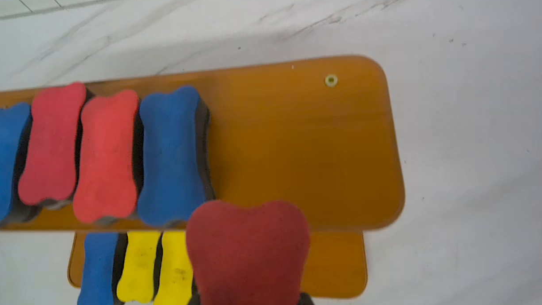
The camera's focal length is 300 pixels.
Depth reading at the blue eraser at (174, 114)?
17.0 cm

Depth reading at the red eraser at (50, 176)?
17.3 cm

Tell me if the blue eraser at (174, 114) would slide into a 1.7 cm opening without touching the sides. Answer yes or no.
No

What is the longest dimension of the blue eraser at (174, 114)?
6.8 cm

I'm wondering how far the red eraser at (50, 176) is from the blue eraser at (174, 114).
8.0 cm

From end to end, how long is the red eraser at (50, 176)?
7.0 cm

